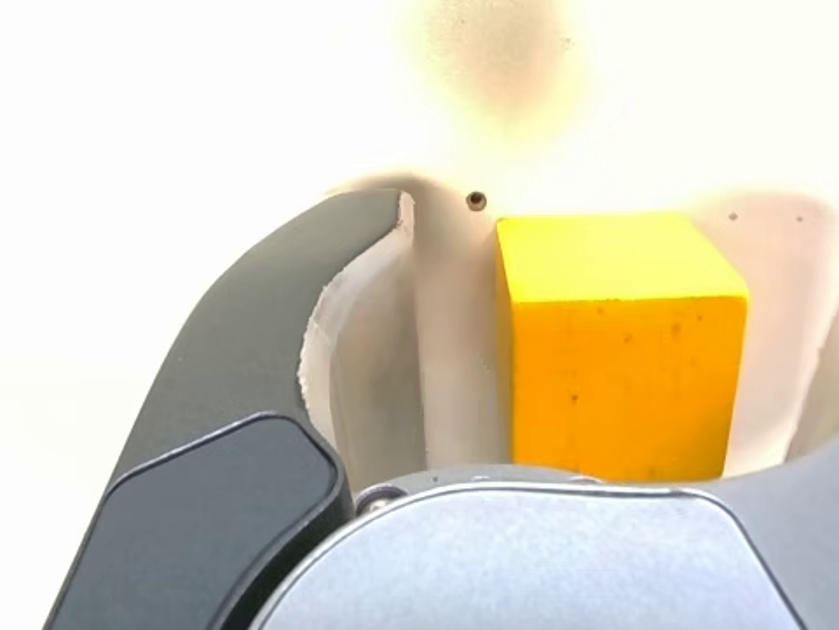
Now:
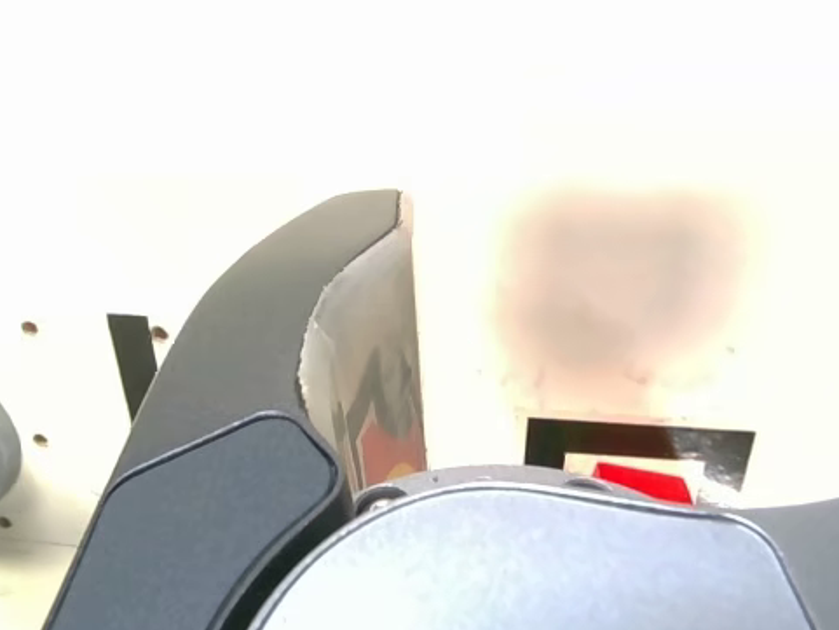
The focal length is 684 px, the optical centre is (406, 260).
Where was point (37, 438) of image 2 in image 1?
out of view
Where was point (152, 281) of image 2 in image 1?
out of view
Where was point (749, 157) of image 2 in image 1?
out of view
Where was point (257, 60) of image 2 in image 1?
out of view
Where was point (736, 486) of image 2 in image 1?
out of view
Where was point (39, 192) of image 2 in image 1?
out of view
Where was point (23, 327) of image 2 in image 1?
out of view
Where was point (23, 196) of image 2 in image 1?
out of view
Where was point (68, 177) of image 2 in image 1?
out of view
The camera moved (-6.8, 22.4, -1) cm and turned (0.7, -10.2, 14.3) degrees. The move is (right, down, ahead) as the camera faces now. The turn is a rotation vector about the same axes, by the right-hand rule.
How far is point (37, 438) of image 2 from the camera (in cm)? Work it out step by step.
In image 1: out of view, so can't triangulate
Depth ≈ 34.5 cm
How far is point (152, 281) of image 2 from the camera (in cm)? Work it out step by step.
In image 1: out of view, so can't triangulate
Depth ≈ 29.8 cm
